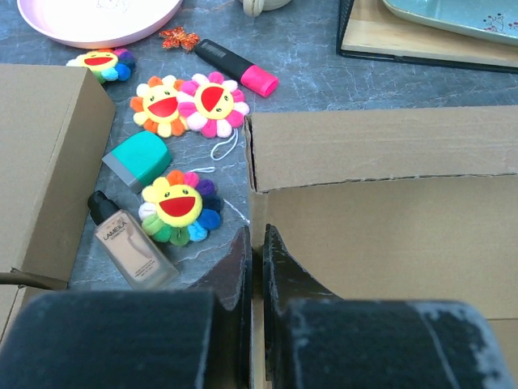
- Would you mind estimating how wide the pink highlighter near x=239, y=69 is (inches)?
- Just about 1.0 inches.
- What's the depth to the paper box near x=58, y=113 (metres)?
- 0.259 metres.
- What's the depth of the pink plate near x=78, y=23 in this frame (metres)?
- About 0.378 metres.
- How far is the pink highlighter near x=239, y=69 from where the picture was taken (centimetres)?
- 33.9 centimetres or so.
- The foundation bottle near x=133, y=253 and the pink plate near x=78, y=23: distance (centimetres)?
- Just about 30.9 centimetres.
